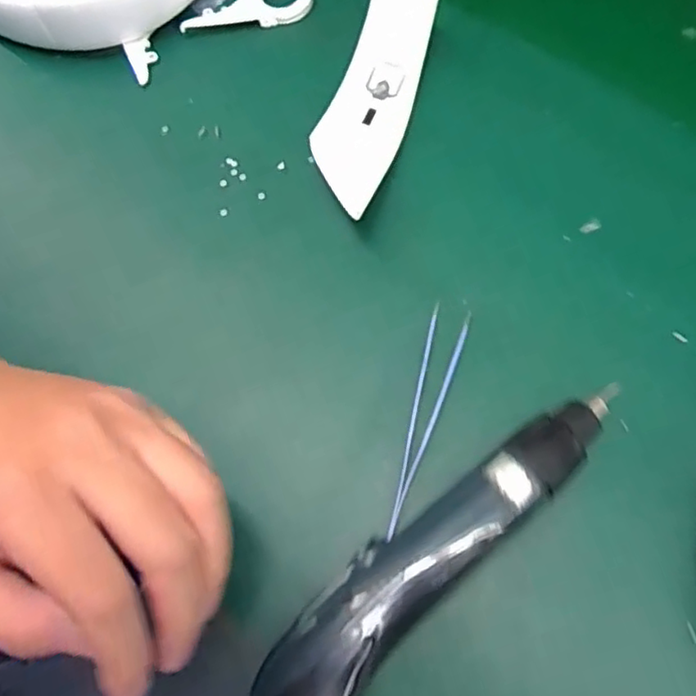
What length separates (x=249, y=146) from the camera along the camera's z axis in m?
0.398

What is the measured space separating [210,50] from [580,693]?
43.3 centimetres

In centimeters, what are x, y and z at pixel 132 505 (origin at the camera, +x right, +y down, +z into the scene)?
(-6.9, 5.0, 21.3)

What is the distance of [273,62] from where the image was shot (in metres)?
0.422

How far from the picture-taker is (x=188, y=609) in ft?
0.742

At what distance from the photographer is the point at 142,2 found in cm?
40.2

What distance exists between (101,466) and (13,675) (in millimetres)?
361

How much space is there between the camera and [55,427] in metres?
0.212

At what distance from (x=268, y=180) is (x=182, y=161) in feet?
0.190

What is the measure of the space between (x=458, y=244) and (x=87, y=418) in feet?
0.789

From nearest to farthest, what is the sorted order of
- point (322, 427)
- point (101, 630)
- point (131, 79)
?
point (101, 630) < point (322, 427) < point (131, 79)

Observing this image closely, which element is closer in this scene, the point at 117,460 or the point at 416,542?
the point at 117,460

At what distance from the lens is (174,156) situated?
0.403 metres

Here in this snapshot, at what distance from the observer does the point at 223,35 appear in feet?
1.428

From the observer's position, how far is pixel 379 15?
0.401m

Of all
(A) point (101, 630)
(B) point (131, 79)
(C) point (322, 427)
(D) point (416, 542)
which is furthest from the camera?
(B) point (131, 79)

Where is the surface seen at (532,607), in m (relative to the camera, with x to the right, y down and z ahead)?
(0.085, 0.118, 0.301)

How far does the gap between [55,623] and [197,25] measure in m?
0.385

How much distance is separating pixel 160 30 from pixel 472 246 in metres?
0.265

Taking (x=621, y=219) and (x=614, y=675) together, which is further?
(x=621, y=219)

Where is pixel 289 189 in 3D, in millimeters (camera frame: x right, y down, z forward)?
(-36, -98, 387)

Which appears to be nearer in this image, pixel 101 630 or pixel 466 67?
pixel 101 630

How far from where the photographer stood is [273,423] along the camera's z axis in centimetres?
33.8
